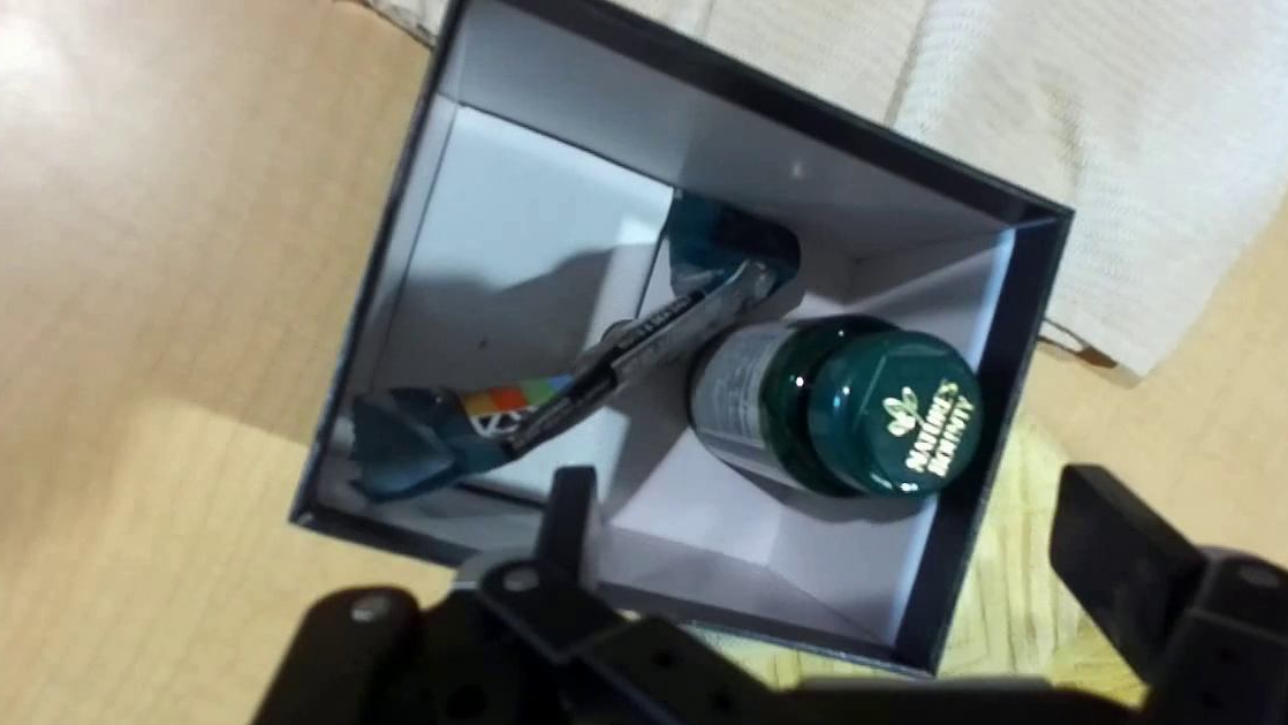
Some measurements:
- Jaw opening for the bottle (inches)?
- 1.8 in
- which one is more distant the bottle or the box
- The box
- Next, the distance between the bottle at (834, 399) and the box at (583, 113). Report lengths in inches.
- 4.3 in
